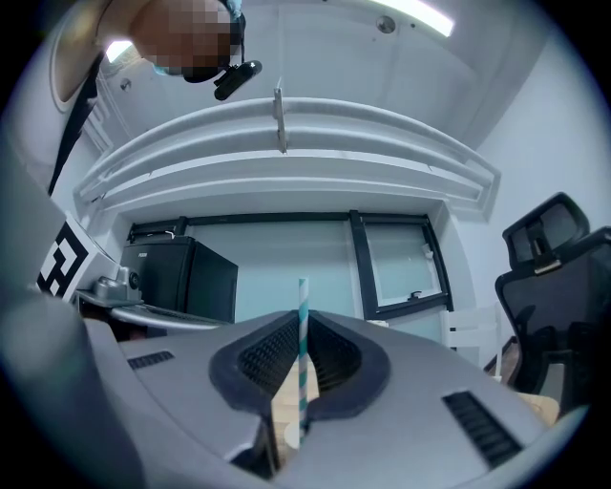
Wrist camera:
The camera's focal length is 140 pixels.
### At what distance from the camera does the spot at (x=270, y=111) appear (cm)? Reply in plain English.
It's about 63.7 cm away.

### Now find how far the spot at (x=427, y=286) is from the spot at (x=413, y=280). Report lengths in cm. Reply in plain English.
Estimated: 17.5 cm.

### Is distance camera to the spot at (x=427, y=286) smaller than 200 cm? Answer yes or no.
yes

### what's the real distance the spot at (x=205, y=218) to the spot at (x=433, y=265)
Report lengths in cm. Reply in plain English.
approx 229.2 cm

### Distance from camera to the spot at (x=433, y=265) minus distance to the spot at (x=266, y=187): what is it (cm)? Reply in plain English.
I'd say 15.3 cm.

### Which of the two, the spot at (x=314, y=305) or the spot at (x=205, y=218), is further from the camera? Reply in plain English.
I'd go with the spot at (x=205, y=218).

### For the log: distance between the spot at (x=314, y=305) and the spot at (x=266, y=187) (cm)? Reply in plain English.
It comes to 94.5 cm.

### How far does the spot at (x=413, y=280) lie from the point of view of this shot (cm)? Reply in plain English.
That's 111.5 cm.

